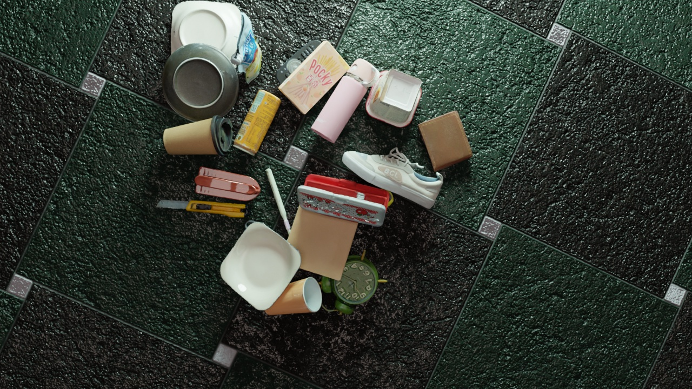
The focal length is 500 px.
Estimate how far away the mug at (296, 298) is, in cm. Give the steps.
Edges: (264, 310), (320, 307)
True span across the view ≈ 12.9 cm
Span in pixels = sqrt((320 - 264)^2 + (310 - 307)^2) = 56 px
Depth = focal length * true span / span in pixels = 500 * 12.9 / 56 = 115.2 cm
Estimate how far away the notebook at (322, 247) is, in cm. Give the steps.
Edges: (289, 233), (349, 252)
True span across the view ≈ 14.6 cm
Span in pixels = sqrt((349 - 289)^2 + (252 - 233)^2) = 63 px
Depth = focal length * true span / span in pixels = 500 * 14.6 / 63 = 115.9 cm
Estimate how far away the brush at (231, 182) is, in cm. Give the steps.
Edges: (194, 179), (260, 191)
True span across the view ≈ 15.3 cm
Span in pixels = sqrt((260 - 194)^2 + (191 - 179)^2) = 67 px
Depth = focal length * true span / span in pixels = 500 * 15.3 / 67 = 114.2 cm
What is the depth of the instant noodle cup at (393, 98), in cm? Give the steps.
Edges: (403, 72), (384, 122)
True span across the view ≈ 12.1 cm
Span in pixels = sqrt((403 - 384)^2 + (122 - 72)^2) = 53 px
Depth = focal length * true span / span in pixels = 500 * 12.1 / 53 = 114.2 cm
